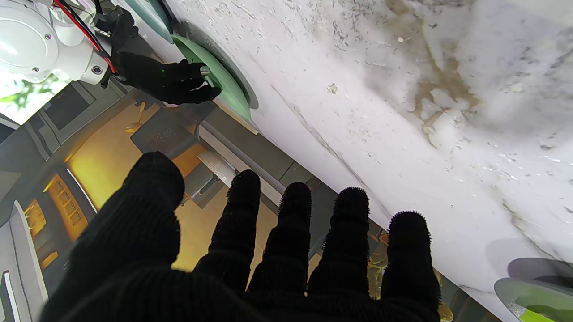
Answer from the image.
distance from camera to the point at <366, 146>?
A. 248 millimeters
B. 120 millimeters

A

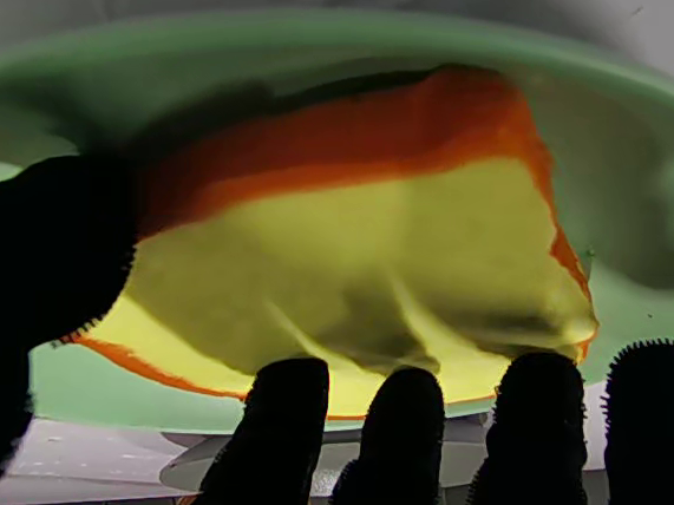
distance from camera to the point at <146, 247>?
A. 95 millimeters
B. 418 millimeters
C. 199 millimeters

A

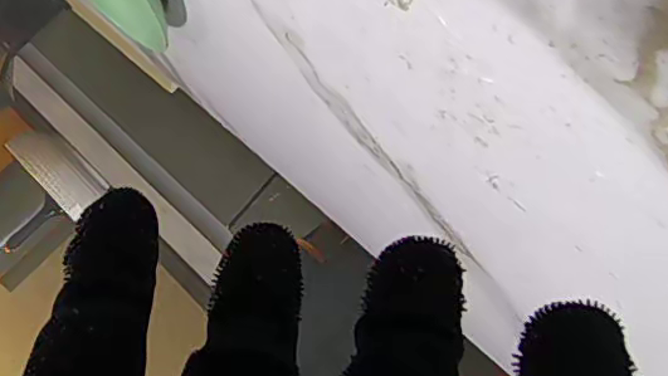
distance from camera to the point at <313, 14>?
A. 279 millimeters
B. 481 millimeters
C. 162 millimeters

A

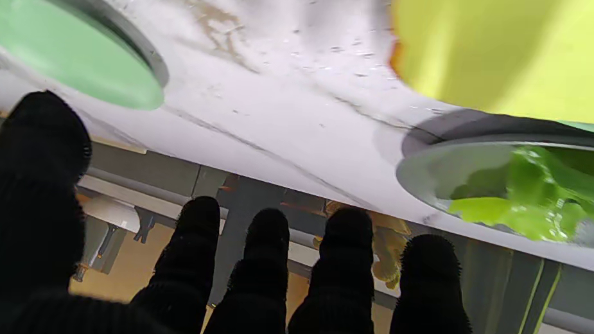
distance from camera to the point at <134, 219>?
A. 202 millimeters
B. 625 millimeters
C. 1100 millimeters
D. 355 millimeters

B

